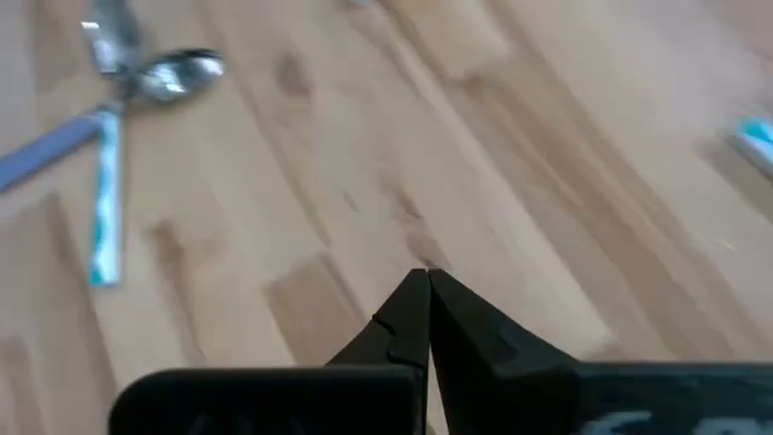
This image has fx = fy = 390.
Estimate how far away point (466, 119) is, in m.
0.201
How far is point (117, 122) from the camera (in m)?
0.235
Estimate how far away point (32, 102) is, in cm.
25.3
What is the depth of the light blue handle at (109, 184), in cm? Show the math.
True size: about 10.5 cm
Edge pixels: (105, 286), (112, 110)
Size in pixels = sqrt((112 - 105)^2 + (286 - 110)^2) = 176 px
Depth = focal length * true size / size in pixels = 390 * 10.5 / 176 = 23.3 cm
